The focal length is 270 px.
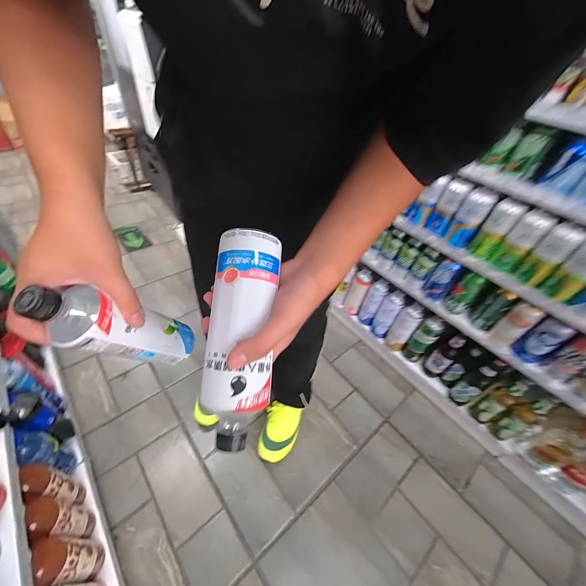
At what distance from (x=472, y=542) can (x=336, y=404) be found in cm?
56.0

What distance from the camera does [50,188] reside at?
250 millimetres

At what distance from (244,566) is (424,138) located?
3.314 ft

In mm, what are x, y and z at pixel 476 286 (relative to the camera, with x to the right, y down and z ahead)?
(557, -21, 805)

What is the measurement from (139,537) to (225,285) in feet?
2.922

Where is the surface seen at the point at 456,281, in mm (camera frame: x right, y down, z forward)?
(516, -35, 839)

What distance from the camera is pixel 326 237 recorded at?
11.49 inches

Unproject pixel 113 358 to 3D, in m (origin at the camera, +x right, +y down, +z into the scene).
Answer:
(-0.741, 0.268, 1.096)

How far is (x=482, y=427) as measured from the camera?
38.32 inches

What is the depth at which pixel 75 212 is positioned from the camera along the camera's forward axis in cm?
25.3

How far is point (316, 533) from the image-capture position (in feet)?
2.554

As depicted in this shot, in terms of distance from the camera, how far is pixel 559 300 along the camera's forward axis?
0.661 metres

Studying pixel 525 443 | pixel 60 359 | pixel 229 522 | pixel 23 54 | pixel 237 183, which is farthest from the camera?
pixel 60 359

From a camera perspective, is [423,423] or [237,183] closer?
[237,183]

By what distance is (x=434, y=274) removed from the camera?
894mm

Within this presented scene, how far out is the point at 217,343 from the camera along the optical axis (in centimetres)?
24.7

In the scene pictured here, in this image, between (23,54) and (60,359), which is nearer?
(23,54)

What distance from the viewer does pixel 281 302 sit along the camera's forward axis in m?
0.265

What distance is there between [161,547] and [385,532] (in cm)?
62.3

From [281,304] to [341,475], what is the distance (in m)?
0.867

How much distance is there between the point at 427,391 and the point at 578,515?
51.3 centimetres

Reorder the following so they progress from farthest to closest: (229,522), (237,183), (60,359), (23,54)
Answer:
1. (60,359)
2. (229,522)
3. (237,183)
4. (23,54)

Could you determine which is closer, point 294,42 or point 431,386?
point 294,42
